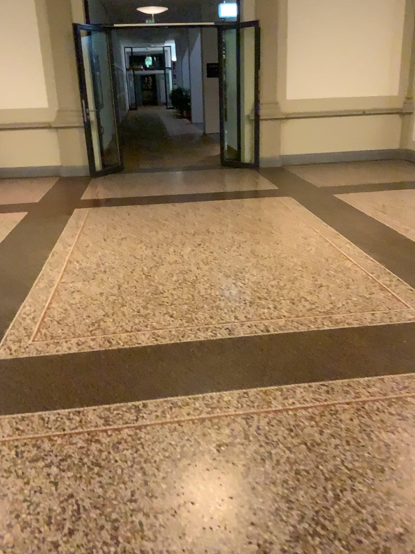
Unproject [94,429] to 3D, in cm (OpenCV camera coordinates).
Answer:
(-49, 66, 223)

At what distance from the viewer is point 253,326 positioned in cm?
310

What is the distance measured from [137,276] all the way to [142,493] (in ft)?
7.28

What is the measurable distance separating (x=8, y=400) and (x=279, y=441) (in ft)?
4.25

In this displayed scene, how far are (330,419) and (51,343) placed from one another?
1643 mm

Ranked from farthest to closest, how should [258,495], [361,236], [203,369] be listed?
[361,236] → [203,369] → [258,495]

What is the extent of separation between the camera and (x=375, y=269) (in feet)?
12.8

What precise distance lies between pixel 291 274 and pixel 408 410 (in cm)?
173

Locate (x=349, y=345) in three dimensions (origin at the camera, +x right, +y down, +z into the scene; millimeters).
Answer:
(791, 384, 2833)

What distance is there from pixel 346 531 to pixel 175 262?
279 centimetres

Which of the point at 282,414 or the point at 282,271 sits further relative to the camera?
the point at 282,271

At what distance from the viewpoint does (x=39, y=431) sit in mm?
2228

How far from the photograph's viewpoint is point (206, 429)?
2.20 meters

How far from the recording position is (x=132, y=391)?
2.49 meters

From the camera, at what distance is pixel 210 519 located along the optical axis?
1.76m

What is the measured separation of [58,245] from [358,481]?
11.7 feet

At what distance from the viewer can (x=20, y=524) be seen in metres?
1.77

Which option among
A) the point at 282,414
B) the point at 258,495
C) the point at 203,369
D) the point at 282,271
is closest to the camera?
the point at 258,495

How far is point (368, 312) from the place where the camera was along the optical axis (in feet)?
10.5

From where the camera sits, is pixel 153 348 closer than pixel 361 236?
Yes

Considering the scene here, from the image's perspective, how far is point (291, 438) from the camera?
6.98 ft

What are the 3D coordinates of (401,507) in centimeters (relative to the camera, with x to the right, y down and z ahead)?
(68, 80, 178)
